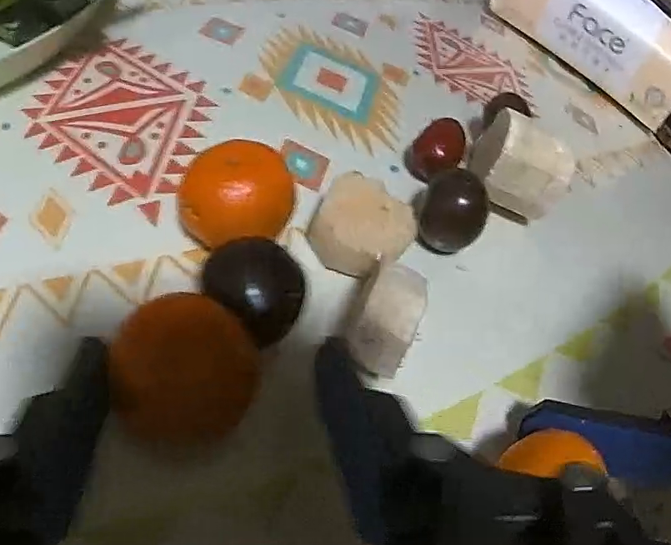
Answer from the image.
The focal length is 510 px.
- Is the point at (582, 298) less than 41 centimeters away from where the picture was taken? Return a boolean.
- True
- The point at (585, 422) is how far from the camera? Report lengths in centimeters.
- 12.3 centimeters.
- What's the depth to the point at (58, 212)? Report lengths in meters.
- 0.139 meters.
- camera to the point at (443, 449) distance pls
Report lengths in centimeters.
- 9.1 centimeters.
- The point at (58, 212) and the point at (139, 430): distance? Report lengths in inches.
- 3.1 inches.
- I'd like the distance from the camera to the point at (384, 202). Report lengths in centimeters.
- 15.2 centimeters.
